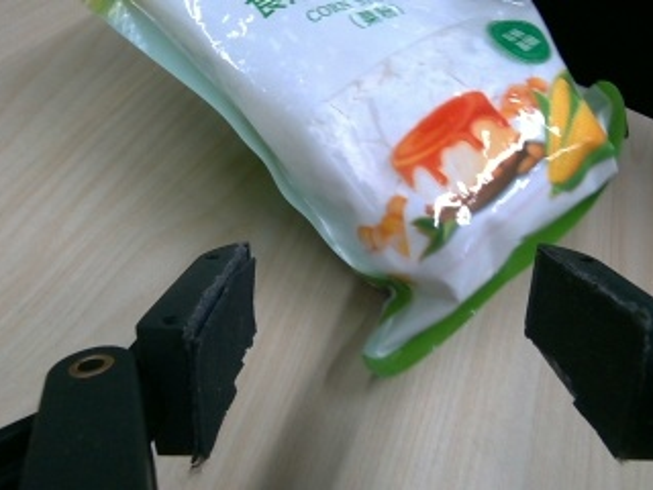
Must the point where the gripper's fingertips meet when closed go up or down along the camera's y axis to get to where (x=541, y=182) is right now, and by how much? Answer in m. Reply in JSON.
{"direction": "up", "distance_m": 0.028}

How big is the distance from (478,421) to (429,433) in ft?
0.06

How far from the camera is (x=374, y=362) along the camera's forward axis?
0.493 ft

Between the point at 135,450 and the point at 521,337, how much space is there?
0.527 ft

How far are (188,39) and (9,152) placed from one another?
0.10 m

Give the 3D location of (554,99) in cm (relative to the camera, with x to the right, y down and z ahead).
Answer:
(7.7, -4.9, 14.4)

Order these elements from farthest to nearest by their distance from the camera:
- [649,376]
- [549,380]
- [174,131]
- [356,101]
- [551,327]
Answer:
[174,131], [549,380], [356,101], [551,327], [649,376]

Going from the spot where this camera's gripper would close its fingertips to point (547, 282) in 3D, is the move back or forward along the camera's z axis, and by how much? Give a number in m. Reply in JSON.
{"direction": "back", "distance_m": 0.021}

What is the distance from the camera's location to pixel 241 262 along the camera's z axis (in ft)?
0.31

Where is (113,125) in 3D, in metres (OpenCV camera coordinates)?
(-0.094, -0.053, 0.201)

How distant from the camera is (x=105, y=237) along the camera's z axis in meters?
0.17

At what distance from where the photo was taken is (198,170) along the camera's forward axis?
19.5cm

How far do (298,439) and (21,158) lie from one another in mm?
155

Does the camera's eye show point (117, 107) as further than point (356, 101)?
Yes

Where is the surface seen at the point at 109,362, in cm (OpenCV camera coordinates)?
(-3.2, 1.7, 6.8)

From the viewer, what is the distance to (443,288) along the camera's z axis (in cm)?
13.5

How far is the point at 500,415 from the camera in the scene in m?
0.16

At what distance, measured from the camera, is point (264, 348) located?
15.7 centimetres

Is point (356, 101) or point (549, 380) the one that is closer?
point (356, 101)

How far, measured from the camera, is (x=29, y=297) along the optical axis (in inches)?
6.08

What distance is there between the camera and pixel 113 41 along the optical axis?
0.758 ft

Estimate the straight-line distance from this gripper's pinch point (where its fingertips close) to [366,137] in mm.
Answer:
45

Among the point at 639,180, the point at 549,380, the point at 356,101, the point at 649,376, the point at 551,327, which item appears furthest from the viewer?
the point at 639,180

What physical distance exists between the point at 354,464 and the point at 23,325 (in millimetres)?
116

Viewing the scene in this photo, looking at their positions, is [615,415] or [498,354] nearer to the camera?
[615,415]

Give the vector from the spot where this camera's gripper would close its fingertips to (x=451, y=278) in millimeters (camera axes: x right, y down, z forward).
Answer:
(22, 3, 21)

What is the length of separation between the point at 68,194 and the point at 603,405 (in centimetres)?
18.8
